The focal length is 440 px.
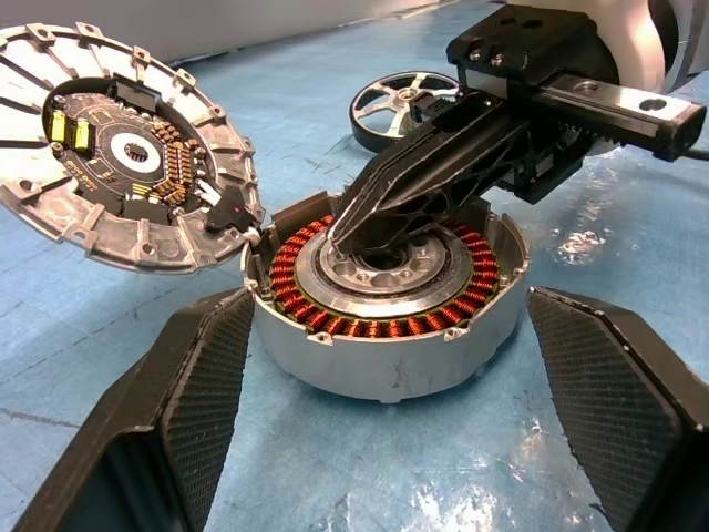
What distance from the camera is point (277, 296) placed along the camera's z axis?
138 millimetres

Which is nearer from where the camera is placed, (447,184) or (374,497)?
(374,497)

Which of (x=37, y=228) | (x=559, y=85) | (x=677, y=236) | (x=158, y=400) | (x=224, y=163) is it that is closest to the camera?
(x=158, y=400)

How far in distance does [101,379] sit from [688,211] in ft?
0.876

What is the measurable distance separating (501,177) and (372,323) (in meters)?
0.066

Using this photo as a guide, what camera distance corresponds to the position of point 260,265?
15.5 cm

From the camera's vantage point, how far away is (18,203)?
103 mm

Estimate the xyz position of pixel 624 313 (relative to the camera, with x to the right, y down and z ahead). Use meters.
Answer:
(0.048, 0.007, 0.078)

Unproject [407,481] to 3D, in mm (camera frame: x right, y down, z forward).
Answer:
(14, 54, 113)

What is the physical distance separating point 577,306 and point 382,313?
0.185ft

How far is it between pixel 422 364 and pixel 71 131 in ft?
0.395

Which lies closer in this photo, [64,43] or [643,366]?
[643,366]

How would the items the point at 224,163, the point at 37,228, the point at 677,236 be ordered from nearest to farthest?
the point at 37,228 < the point at 224,163 < the point at 677,236

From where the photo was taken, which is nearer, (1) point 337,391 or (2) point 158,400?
(2) point 158,400

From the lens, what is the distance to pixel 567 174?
0.516 feet

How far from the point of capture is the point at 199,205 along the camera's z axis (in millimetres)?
150

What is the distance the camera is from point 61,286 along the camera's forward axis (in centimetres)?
18.8

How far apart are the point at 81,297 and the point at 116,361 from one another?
4.8 centimetres

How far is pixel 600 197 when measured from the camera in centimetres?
22.8

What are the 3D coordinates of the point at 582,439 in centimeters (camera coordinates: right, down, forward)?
(4.4, 3.2, 8.4)

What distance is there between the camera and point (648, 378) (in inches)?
2.56

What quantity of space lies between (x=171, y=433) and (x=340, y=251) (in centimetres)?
8.9

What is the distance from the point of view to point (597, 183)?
0.242 metres
